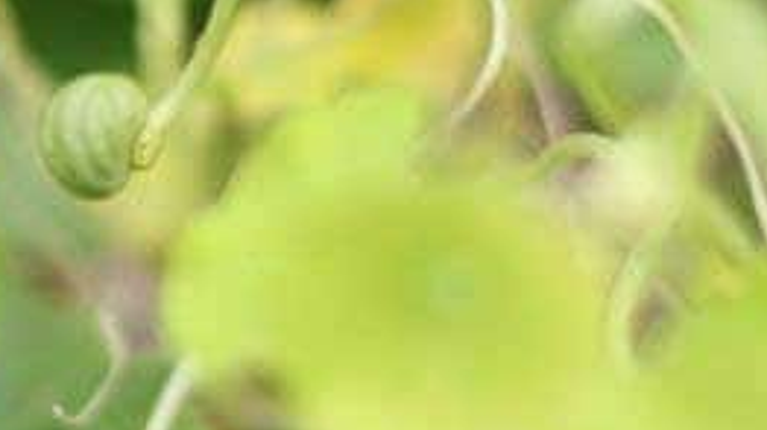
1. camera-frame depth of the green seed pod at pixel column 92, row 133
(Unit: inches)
Its depth is about 15.5 inches.
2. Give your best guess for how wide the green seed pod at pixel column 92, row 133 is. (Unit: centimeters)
About 0.8 centimeters.
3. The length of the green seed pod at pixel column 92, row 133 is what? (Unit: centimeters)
around 1.1 centimeters
